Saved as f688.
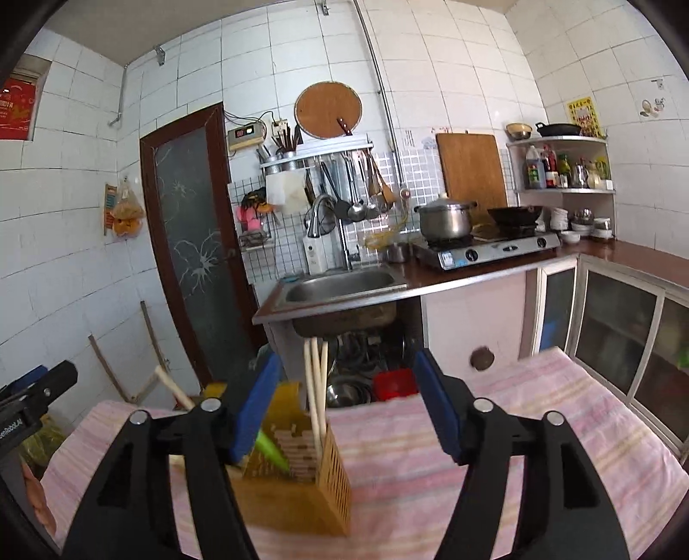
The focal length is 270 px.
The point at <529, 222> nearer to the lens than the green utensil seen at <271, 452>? No
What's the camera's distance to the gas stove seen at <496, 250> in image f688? 97.8 cm
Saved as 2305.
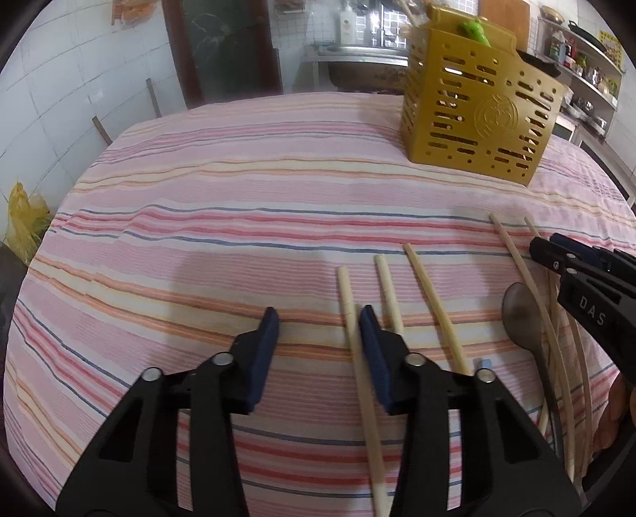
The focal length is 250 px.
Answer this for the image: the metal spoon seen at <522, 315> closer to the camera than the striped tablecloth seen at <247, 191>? Yes
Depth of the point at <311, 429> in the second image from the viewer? 8.9 cm
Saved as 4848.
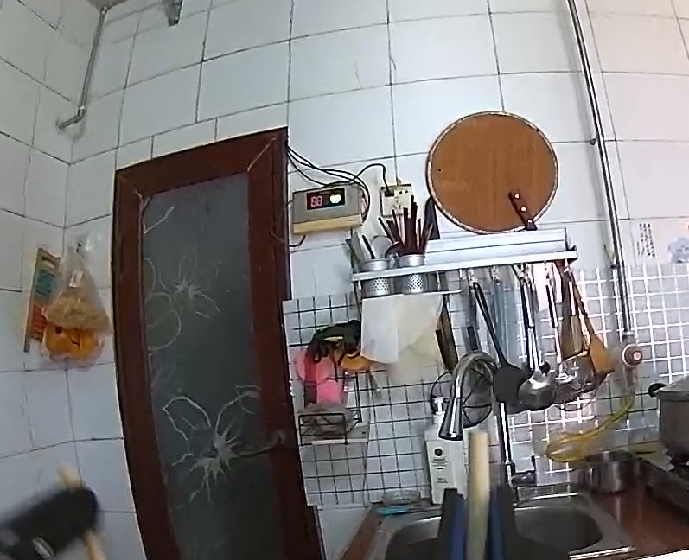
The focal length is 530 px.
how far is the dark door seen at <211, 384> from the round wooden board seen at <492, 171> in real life 103.8 cm
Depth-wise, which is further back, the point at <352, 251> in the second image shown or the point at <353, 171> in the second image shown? The point at <353, 171> in the second image shown
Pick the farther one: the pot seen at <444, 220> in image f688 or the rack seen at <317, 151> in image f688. The rack
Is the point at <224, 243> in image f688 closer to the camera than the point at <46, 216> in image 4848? Yes
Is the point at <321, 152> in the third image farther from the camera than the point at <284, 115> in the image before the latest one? Yes
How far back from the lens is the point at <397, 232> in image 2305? 15.3 cm
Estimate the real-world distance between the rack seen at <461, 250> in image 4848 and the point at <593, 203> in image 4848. 40.7 cm
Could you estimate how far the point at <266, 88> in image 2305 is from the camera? 122.4 cm
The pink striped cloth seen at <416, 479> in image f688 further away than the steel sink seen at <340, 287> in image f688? No
